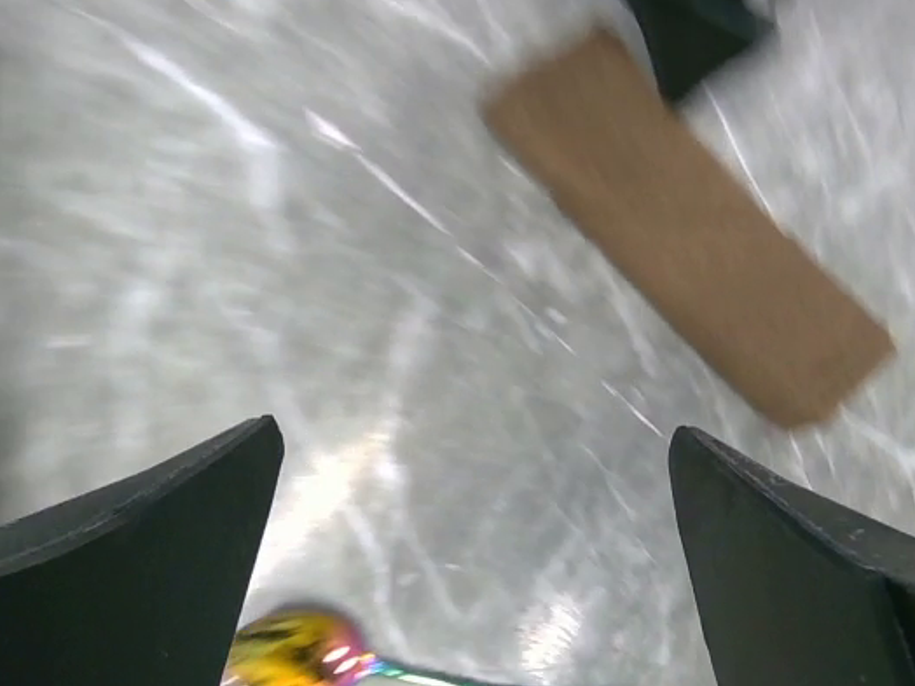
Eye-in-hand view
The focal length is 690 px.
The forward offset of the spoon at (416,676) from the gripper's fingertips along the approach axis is 11 mm.
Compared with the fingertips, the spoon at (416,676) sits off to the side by 36 mm left.
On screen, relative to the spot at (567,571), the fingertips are higher.
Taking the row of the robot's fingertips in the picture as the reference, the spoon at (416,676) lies below it.
